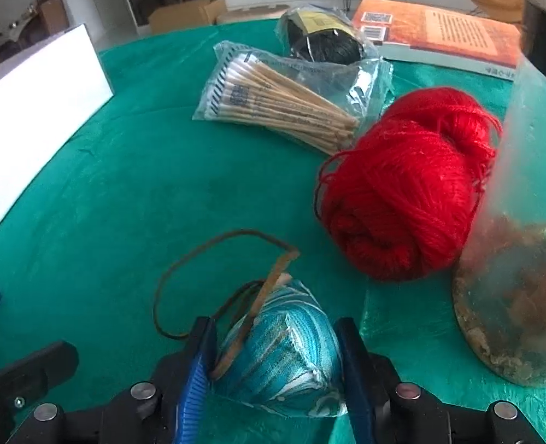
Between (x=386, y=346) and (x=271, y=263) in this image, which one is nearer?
(x=386, y=346)

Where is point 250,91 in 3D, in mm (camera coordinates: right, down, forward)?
(-15, -91, 221)

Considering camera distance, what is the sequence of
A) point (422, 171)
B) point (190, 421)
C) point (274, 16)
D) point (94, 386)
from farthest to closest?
1. point (274, 16)
2. point (94, 386)
3. point (422, 171)
4. point (190, 421)

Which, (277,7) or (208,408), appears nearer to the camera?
(208,408)

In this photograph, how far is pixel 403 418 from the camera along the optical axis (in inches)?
2.63

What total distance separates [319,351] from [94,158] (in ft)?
0.82

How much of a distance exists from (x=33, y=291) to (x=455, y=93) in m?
0.26

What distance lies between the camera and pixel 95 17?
3.34m

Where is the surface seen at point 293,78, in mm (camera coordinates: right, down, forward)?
(14, -95, 209)

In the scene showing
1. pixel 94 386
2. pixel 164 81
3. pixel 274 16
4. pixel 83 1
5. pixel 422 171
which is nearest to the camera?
pixel 422 171

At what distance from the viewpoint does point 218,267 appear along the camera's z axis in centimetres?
16.0

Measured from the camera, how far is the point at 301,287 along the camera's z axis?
116 mm

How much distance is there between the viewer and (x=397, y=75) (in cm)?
26.8

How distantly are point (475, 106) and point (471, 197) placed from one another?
0.06 meters

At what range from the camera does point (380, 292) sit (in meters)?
0.14

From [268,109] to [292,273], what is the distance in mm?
117

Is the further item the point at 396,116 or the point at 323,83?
the point at 323,83

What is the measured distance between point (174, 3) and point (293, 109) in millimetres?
3329

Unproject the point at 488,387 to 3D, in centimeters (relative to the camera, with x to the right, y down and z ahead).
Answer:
(8.4, 6.3, 9.9)

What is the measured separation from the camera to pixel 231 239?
0.561 ft

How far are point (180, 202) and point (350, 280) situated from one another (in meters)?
0.11

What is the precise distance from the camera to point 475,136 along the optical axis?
0.429 feet

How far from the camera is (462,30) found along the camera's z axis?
0.926ft
